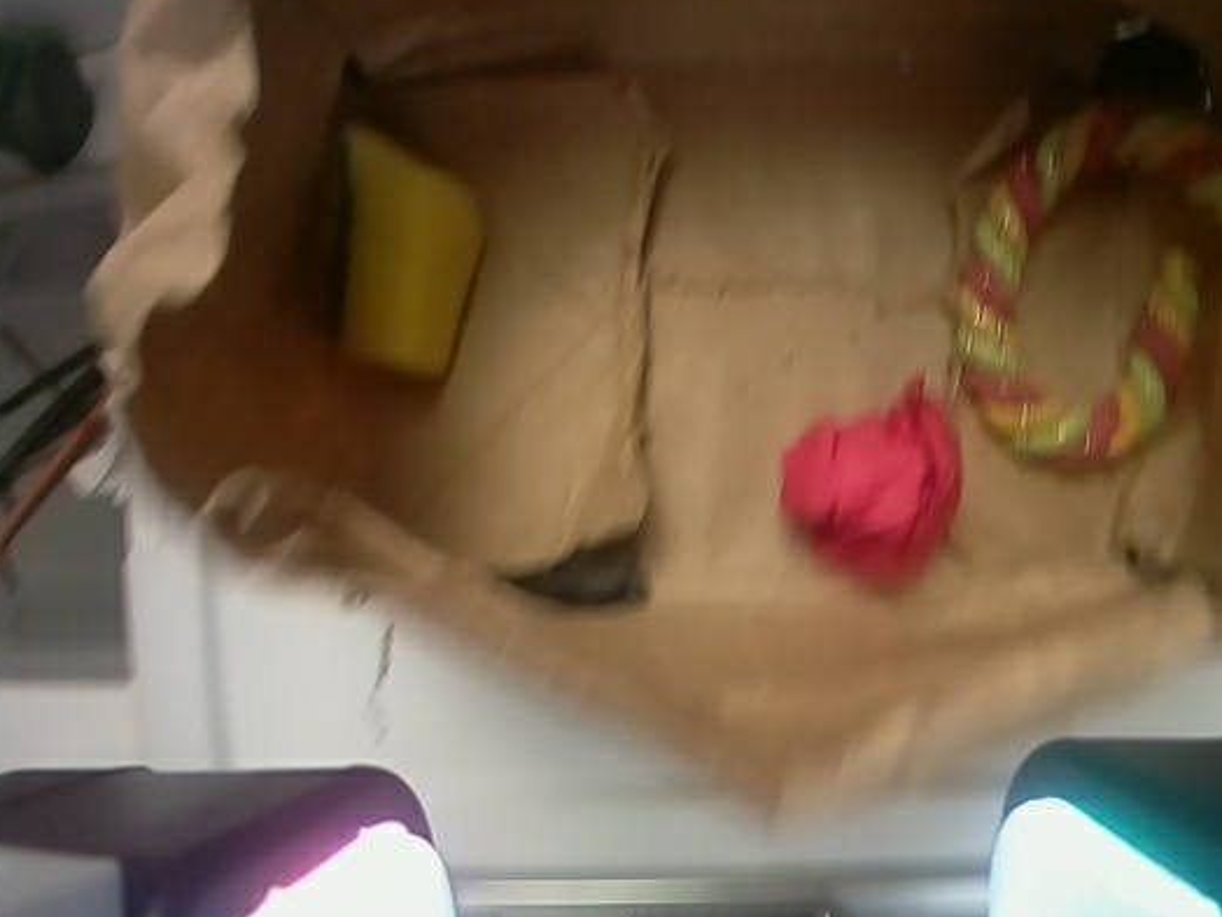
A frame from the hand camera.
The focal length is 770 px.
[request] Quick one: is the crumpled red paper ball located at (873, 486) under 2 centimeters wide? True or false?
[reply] false
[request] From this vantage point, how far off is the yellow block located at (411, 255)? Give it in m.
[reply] 0.222 meters
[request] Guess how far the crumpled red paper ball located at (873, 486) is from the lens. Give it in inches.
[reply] 8.4 inches
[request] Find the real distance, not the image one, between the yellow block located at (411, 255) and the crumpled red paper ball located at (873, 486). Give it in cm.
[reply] 15.0 centimeters
